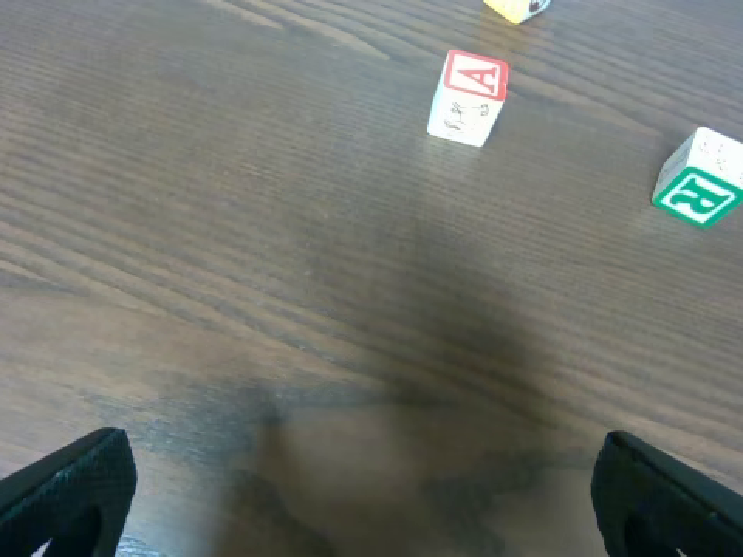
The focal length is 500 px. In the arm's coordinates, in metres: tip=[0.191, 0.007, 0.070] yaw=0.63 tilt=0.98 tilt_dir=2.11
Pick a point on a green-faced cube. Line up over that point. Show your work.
Green-faced cube: pixel (708, 170)
Spot straight below the gripper: (321, 504)
Gap right in the image ≈ 0.167 m
Gap up in the image ≈ 0.138 m
Image right, in the arm's axes = (cos(yaw), sin(yaw)) = (cos(0.63), sin(0.63)) = (0.808, 0.589)
Image up, in the arm's axes = (-sin(yaw), cos(yaw)) = (-0.589, 0.808)
Move = gap right × image right + gap up × image up = 0.167 × (0.808, 0.589) + 0.138 × (-0.589, 0.808) = (0.054, 0.210) m
Target = tip + move = (0.191, 0.007) + (0.054, 0.210) = (0.245, 0.217) m
Distance to move = √(0.054² + 0.210²) = 0.217 m
Lined up before moving (within 0.02 m)? 0.217 ≥ 0.02, so no
